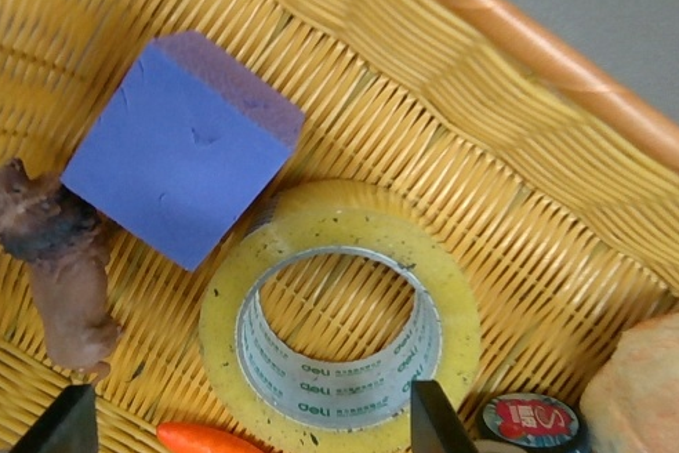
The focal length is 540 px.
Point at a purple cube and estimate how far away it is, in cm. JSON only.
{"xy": [180, 162], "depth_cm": 17.8}
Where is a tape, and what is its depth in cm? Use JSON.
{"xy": [340, 333], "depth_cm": 25.4}
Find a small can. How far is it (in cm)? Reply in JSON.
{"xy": [532, 426], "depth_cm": 23.2}
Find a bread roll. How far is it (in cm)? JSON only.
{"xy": [674, 392], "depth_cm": 20.4}
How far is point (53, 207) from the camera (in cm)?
18.8
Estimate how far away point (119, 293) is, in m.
0.26
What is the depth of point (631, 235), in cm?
21.5
